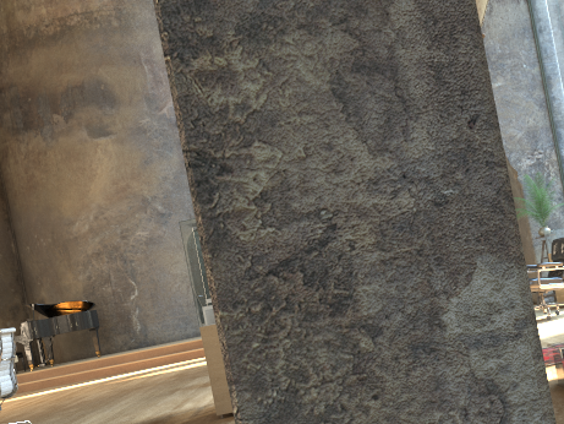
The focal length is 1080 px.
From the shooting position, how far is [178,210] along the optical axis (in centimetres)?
2321

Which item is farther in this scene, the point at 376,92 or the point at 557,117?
the point at 557,117

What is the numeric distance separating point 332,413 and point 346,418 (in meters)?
0.02

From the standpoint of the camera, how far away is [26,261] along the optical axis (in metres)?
24.0

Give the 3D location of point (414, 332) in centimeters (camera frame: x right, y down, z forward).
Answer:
(19, 17, 150)

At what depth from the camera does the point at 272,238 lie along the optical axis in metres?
1.52

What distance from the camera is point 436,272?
4.93 feet

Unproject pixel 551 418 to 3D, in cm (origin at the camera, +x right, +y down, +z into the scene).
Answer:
(38, 29, 148)

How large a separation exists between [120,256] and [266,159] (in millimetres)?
21570

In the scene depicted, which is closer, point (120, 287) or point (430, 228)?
point (430, 228)

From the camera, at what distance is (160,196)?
910 inches

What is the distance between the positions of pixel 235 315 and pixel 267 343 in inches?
2.3

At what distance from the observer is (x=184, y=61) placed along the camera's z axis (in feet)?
5.06

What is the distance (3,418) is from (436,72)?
12985 millimetres

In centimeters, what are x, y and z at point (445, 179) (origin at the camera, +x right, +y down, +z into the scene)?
(23, -5, 151)

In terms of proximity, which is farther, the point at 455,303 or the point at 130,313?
the point at 130,313

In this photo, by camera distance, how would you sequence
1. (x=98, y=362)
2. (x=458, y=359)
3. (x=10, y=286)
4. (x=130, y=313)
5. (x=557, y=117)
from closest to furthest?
(x=458, y=359), (x=98, y=362), (x=130, y=313), (x=10, y=286), (x=557, y=117)

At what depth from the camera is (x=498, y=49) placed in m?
15.7

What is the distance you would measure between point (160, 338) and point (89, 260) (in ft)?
7.21

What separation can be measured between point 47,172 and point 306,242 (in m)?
22.3

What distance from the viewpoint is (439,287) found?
59.1 inches

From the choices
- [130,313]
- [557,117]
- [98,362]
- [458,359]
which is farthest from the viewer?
[557,117]

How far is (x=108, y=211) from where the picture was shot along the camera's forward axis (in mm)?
22893
